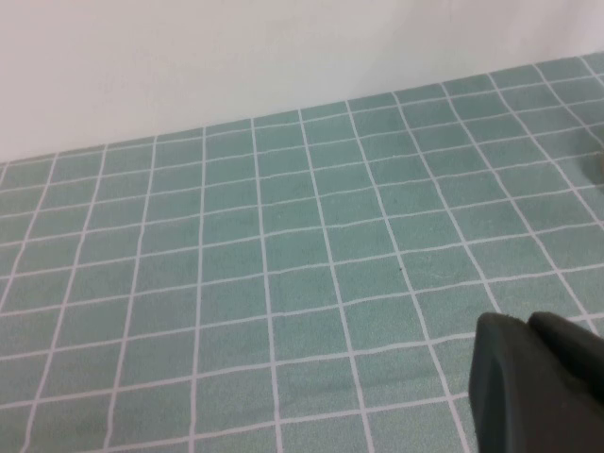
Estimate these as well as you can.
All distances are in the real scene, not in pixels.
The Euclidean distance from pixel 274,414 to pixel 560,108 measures 40.4 centimeters.
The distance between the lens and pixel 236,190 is 51.7 centimeters.
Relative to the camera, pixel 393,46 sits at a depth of 57.2 centimeters.
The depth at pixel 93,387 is 37.5 centimeters.
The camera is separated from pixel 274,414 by 34.5 centimeters.
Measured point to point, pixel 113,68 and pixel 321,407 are 37.7 centimeters apart.
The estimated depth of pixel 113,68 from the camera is 54.4 centimeters.
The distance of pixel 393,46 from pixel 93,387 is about 41.3 centimeters.
